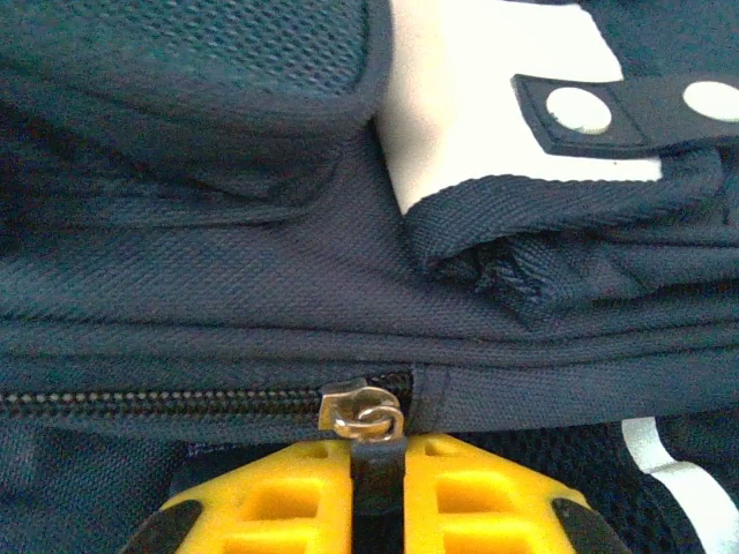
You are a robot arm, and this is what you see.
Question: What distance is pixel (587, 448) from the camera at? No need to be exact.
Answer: Roughly 11 cm

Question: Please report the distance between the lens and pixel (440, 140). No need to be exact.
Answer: Roughly 8 cm

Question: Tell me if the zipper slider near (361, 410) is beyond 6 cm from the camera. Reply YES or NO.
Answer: YES

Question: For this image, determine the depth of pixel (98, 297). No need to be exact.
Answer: Roughly 6 cm

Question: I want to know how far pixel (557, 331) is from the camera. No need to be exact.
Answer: Roughly 8 cm

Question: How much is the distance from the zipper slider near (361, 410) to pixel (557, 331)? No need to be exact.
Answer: Roughly 4 cm

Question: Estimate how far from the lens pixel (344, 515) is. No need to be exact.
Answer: Roughly 6 cm

